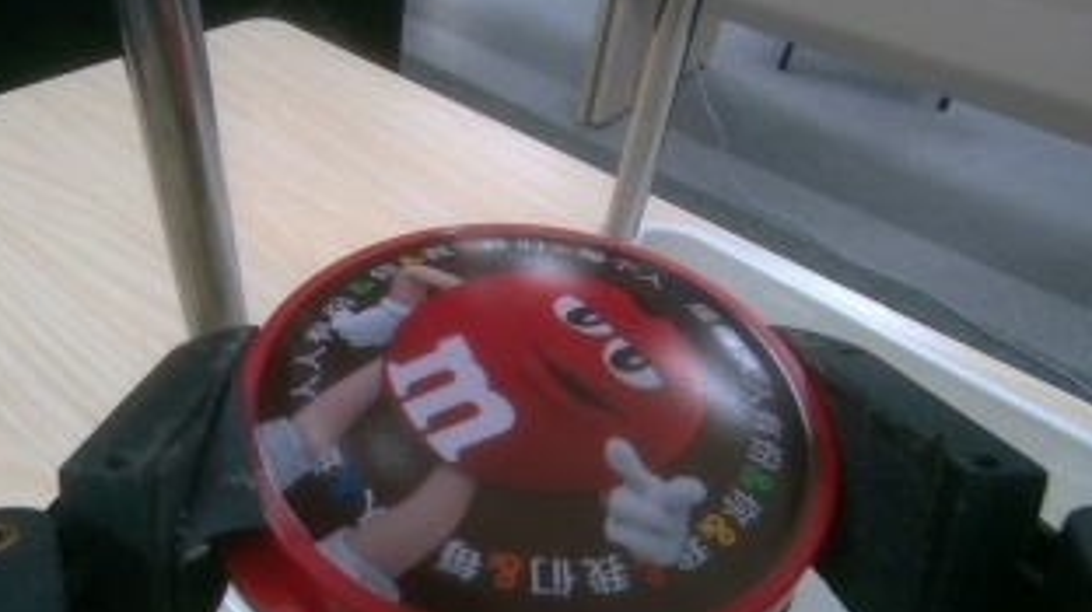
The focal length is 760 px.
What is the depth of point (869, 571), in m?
0.078
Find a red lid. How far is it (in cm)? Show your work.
Pixel: (533, 442)
Edge pixels: (259, 456), (827, 508)
Apparent size = √((827 - 259)² + (508 - 456)²) = 570 px
Real size ≈ 5.7 cm
Distance from the camera = focal length × real size / apparent size = 760 × 5.7 / 570 = 7.6 cm
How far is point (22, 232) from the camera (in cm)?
37.0
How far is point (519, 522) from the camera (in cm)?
7.0
